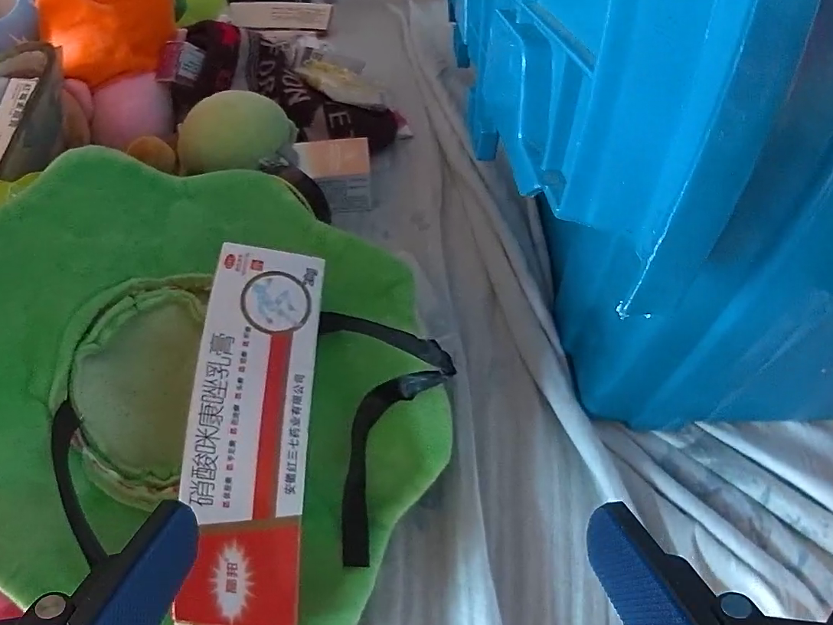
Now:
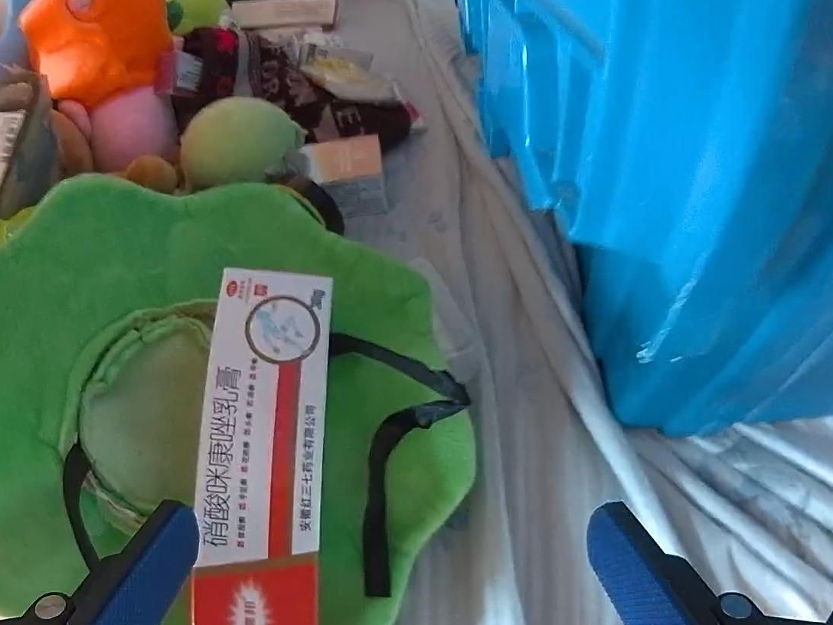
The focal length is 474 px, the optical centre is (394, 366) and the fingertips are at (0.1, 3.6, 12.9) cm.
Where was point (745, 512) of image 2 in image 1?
[708, 503]
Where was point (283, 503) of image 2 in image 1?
[270, 466]
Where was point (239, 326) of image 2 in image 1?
[235, 296]
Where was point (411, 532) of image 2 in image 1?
[389, 506]
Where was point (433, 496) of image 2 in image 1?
[412, 472]
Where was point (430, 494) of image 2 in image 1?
[409, 469]
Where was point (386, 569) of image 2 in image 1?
[365, 539]
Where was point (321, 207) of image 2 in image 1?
[311, 199]
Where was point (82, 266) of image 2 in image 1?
[84, 230]
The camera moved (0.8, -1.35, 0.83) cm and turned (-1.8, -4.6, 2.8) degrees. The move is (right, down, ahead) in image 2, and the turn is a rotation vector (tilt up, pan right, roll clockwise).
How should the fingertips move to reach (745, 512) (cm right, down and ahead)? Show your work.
Match in image 1: (708, 503)
Lens distortion: too large to triangulate
Depth by eye ≈ 16.2 cm
Right of the camera ≈ 15.7 cm
Down from the camera ≈ 6.5 cm
Offset = (right, down, depth) - fingertips = (15.7, 6.5, 16.2) - (0.1, 3.6, 12.9) = (15.6, 2.9, 3.3) cm
Is that point where the fingertips would close? no
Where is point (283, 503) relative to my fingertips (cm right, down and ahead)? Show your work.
Match in image 1: (270, 466)
Lens distortion: small
Without the rotation = (270, 466) rotated by (1.8, 4.6, -2.8) degrees = (315, 454)
Disparity in y = 454 - 503 = -49 px
Pixels from centre = 454 - 366 = 88 px
Depth = (focal length * move down - pixels from centre * move ahead) / disparity = (474 * (-1.35) - 88 * 0.83) / (-49) = (-639.9 - 73.04) / (-49) = -712.94 / (-49) = 14.5 cm
Right of the camera ≈ -3.6 cm
Down from the camera ≈ 4.4 cm
Offset = (right, down, depth) - fingertips = (-3.6, 4.4, 14.5) - (0.1, 3.6, 12.9) = (-3.7, 0.8, 1.6) cm
Is that point where the fingertips would close? maybe
